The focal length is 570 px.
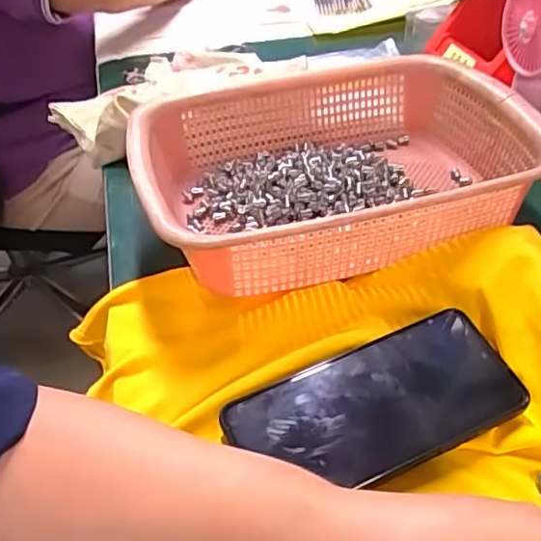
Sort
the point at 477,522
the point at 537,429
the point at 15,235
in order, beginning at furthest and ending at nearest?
the point at 15,235 → the point at 537,429 → the point at 477,522

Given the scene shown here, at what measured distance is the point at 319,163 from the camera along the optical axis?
0.47 metres

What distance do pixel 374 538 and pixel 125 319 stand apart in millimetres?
257

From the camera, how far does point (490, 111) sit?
18.29 inches

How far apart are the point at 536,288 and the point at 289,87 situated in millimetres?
281

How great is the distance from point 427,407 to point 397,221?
0.12m

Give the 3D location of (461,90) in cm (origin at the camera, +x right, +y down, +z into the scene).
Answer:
(16.4, -15.3, 49.3)

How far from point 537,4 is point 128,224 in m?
0.37

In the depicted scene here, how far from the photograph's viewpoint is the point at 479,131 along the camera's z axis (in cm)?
47.9

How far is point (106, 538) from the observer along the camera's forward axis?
0.23 m

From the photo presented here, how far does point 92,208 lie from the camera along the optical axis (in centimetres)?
105.0

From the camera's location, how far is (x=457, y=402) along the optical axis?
31.0 cm

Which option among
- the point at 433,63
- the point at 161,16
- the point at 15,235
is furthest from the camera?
the point at 15,235

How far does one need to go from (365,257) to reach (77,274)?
52.06 inches

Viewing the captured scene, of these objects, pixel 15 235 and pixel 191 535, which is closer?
pixel 191 535

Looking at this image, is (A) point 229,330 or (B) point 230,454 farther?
(A) point 229,330

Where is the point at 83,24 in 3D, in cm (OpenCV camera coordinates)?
(-28.0, -36.7, 91.0)

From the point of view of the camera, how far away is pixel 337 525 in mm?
192

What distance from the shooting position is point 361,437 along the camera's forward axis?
0.971 feet

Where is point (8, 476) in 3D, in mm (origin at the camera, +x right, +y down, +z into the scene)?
(-112, 89, 242)

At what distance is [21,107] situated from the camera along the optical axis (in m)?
0.96

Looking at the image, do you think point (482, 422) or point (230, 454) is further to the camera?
point (482, 422)

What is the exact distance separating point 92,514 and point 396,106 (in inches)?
17.53
